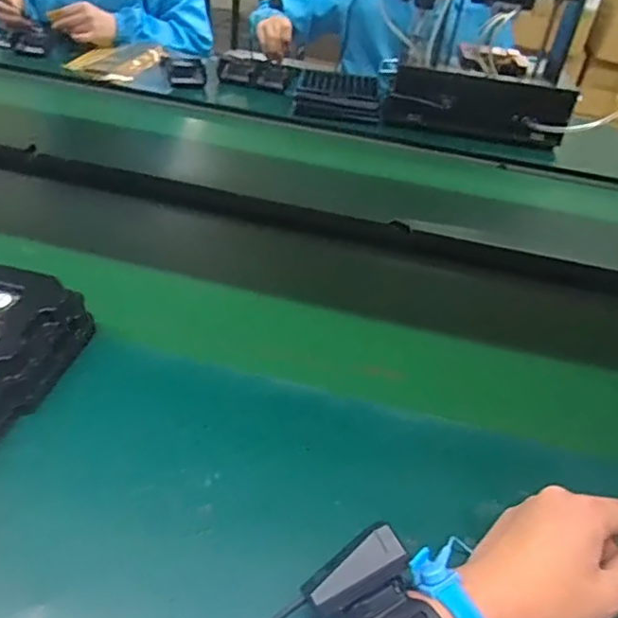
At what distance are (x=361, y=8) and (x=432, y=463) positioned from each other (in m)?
1.234

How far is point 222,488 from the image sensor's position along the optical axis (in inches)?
18.91

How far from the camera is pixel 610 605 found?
388 millimetres

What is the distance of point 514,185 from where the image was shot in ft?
3.532

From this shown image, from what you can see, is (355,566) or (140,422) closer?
(355,566)

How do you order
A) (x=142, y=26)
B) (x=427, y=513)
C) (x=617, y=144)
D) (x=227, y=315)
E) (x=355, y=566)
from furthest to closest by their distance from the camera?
(x=142, y=26) → (x=617, y=144) → (x=227, y=315) → (x=427, y=513) → (x=355, y=566)

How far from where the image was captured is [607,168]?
1.208m

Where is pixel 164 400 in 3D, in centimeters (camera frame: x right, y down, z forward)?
(-12.8, 8.1, 52.6)

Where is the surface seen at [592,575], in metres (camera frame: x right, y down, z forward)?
(0.185, 0.174, 0.395)

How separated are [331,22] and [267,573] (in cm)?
134.7

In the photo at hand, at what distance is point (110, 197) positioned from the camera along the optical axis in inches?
32.45

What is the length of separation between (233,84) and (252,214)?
541mm

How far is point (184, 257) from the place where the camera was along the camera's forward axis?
823 millimetres

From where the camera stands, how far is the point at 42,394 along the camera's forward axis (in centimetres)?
51.4

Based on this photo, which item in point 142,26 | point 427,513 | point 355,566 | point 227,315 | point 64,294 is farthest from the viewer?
point 142,26

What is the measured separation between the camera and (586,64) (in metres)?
2.437

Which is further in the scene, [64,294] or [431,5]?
[431,5]

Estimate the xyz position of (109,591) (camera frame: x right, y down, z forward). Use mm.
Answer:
(-139, 197, 413)

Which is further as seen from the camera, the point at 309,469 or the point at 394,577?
the point at 309,469

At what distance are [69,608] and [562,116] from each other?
1057 mm

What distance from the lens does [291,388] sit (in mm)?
559

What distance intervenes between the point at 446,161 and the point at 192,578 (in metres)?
0.882

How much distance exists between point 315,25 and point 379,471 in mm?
1264
